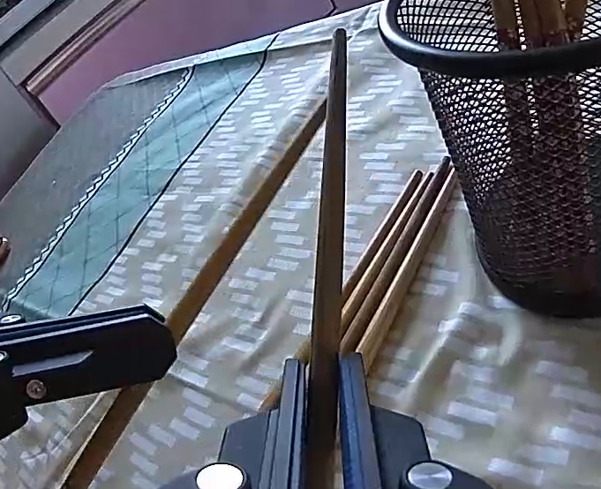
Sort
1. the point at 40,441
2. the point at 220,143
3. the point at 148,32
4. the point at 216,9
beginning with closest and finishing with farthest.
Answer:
the point at 40,441 < the point at 220,143 < the point at 148,32 < the point at 216,9

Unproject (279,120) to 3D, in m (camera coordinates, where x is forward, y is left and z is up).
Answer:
(0.323, 0.013, 0.075)

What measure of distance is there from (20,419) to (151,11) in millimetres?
857

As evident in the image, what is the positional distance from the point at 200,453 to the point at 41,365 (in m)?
0.085

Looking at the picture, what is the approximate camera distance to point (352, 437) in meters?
0.091

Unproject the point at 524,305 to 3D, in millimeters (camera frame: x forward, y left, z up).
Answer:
(169, -74, -20)

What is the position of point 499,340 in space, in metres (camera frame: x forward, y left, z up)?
(0.166, -0.064, -0.031)

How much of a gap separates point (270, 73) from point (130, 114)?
15.7cm

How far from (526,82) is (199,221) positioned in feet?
0.706

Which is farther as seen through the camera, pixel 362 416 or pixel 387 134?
pixel 387 134

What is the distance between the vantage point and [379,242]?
218 millimetres

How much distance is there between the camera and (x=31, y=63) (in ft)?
2.270

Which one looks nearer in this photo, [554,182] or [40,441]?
[554,182]

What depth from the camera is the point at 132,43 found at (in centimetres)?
81.5

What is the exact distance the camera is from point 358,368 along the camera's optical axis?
0.375 ft

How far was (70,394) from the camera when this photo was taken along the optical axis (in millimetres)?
127

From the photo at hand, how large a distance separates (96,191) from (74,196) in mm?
29

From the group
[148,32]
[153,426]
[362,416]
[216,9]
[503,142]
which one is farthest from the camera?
[216,9]

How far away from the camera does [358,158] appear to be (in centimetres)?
26.4

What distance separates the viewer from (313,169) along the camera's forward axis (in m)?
0.275

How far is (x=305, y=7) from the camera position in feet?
3.748

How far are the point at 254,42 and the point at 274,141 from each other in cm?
16.2

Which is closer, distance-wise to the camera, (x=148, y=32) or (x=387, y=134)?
(x=387, y=134)
